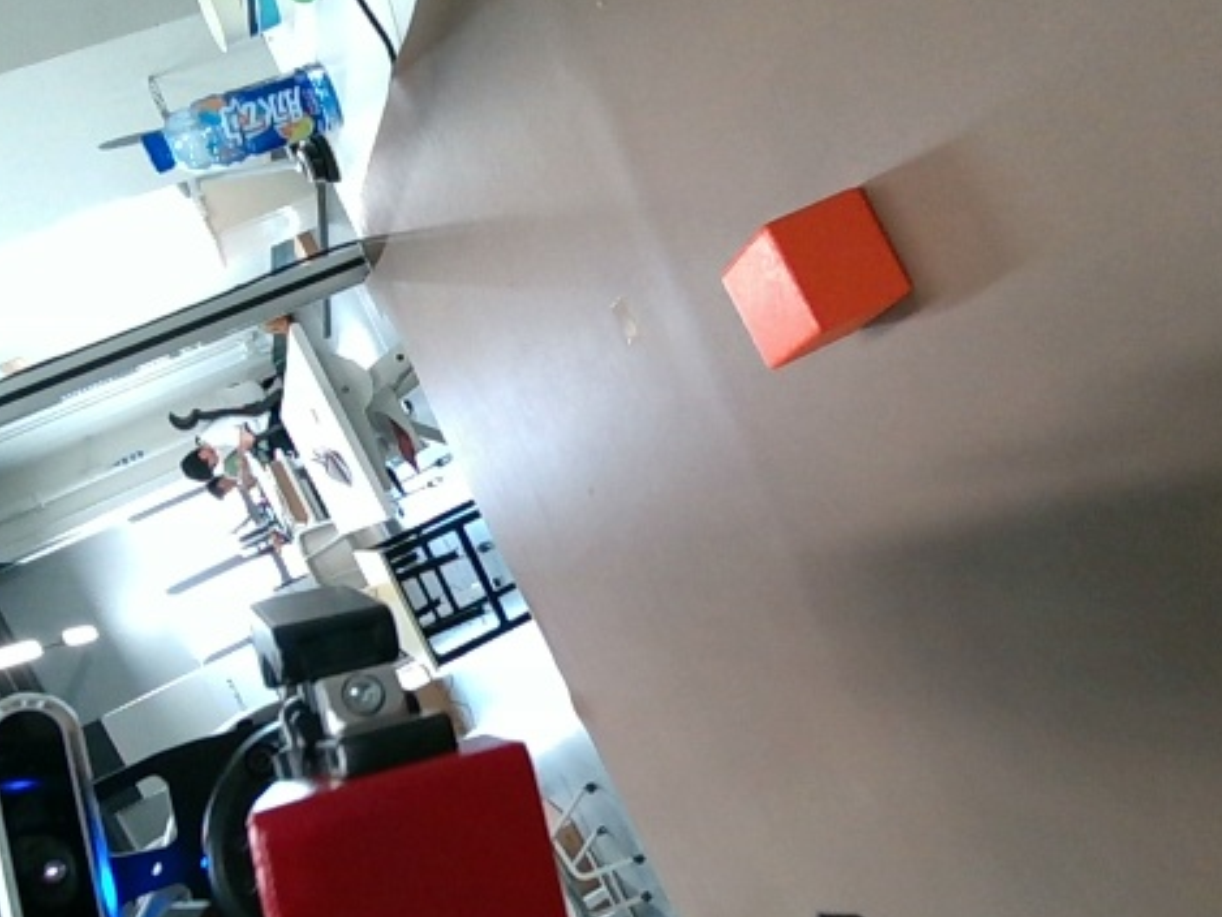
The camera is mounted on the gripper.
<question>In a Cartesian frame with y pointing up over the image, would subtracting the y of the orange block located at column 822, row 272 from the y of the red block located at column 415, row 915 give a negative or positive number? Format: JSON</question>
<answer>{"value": "negative"}</answer>
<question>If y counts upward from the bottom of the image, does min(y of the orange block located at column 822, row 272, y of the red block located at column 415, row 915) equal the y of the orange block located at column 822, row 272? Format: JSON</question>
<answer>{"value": "no"}</answer>
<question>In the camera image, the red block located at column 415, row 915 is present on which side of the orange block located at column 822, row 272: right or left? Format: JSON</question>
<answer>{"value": "left"}</answer>
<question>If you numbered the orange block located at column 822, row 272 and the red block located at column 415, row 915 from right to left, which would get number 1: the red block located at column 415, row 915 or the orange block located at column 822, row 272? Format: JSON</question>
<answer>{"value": "the orange block"}</answer>
